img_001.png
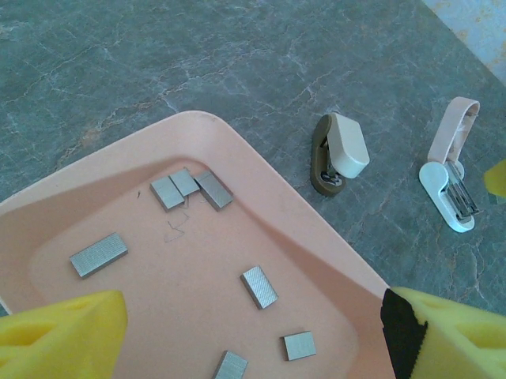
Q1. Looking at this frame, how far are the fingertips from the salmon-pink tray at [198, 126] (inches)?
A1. 4.8

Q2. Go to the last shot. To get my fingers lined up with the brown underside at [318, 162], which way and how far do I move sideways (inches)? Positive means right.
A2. +2.0

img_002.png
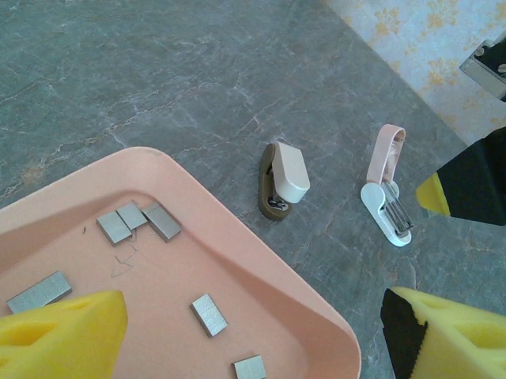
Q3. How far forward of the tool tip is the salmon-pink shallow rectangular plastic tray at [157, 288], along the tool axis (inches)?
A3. 2.8

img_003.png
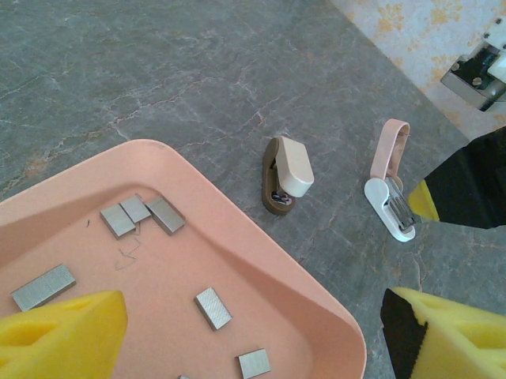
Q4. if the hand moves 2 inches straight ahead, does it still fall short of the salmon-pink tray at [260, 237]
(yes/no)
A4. yes

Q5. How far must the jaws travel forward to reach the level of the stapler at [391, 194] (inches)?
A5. 7.7

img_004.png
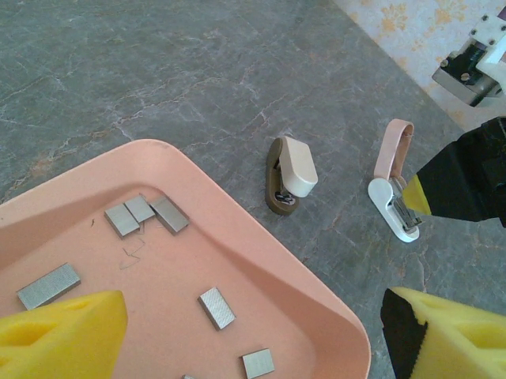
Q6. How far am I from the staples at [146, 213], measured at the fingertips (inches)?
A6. 5.0

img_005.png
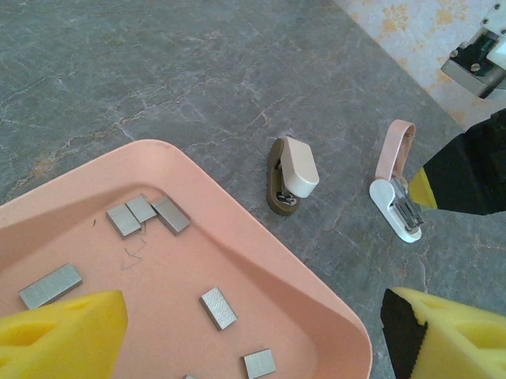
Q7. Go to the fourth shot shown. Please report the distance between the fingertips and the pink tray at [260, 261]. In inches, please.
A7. 3.9

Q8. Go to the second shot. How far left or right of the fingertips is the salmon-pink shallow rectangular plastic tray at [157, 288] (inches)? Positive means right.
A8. -2.2

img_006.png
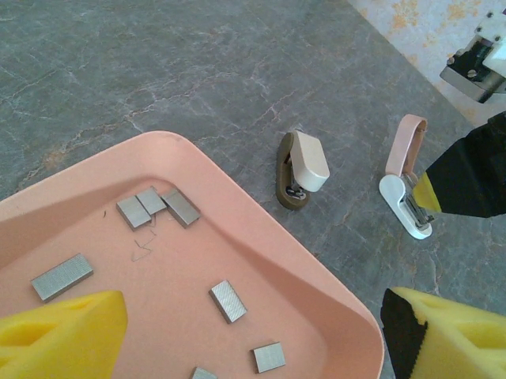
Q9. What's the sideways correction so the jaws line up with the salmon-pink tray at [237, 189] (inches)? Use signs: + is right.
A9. -0.4

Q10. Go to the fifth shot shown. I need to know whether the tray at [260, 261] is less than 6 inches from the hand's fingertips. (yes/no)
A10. yes

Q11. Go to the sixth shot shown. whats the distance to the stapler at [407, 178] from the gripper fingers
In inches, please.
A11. 10.1

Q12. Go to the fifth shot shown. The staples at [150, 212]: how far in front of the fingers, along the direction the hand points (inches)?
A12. 4.1

